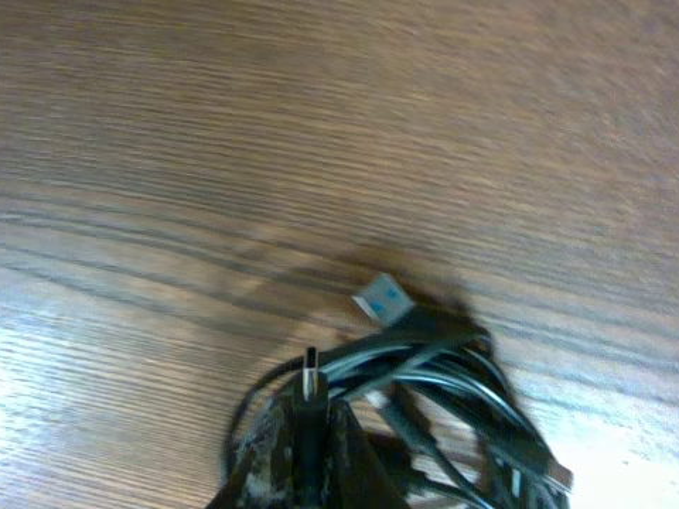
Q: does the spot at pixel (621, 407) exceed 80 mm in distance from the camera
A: Yep
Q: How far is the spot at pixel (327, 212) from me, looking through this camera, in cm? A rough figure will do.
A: Approximately 14 cm
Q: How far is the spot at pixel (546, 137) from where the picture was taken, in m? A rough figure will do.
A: Approximately 0.14 m
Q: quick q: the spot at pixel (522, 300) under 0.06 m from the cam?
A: Nope
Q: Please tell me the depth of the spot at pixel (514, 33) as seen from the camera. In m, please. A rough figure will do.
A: Approximately 0.13 m
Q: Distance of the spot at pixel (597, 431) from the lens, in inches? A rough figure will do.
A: Approximately 6 in
